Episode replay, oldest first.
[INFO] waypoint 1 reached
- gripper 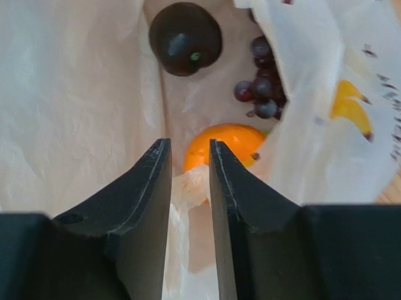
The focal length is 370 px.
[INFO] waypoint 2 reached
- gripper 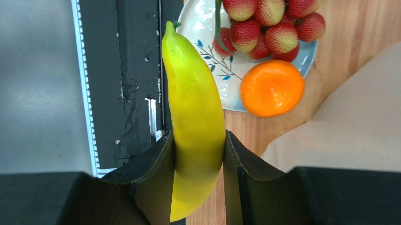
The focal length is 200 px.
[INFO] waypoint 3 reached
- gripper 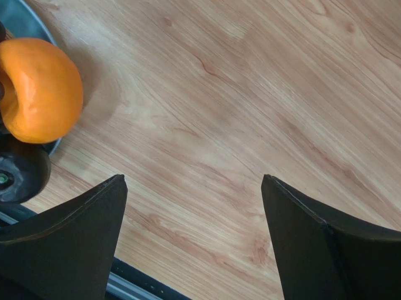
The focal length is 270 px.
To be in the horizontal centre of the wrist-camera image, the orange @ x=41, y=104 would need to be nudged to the right.
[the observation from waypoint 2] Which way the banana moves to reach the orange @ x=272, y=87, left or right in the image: right.
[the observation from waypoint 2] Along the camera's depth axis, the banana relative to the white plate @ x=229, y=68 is closer.
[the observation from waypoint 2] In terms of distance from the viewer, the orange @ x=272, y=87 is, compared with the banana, farther.
